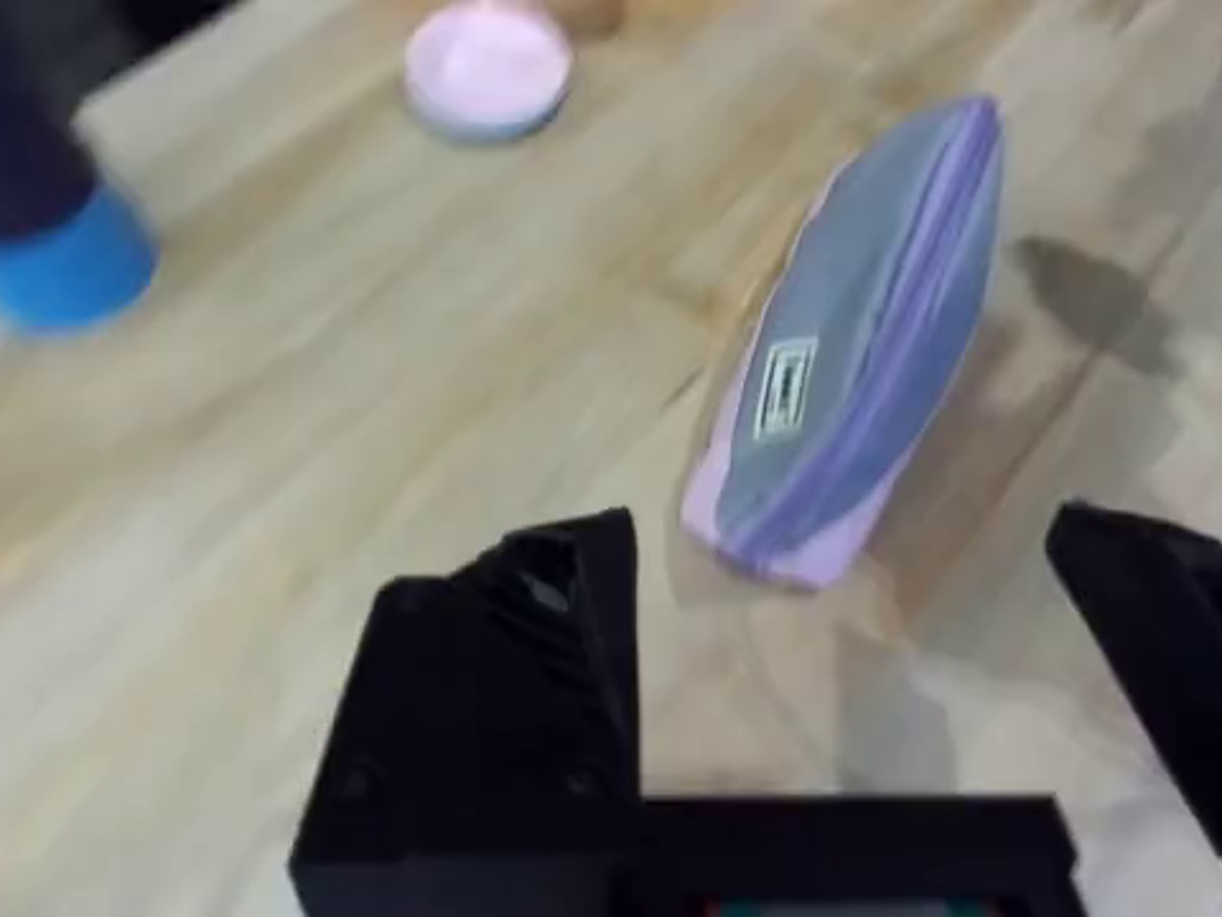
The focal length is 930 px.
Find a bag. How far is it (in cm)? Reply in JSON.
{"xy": [859, 345], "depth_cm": 31.7}
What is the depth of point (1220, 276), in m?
0.47
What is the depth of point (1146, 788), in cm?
35.8
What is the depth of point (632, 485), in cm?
38.9
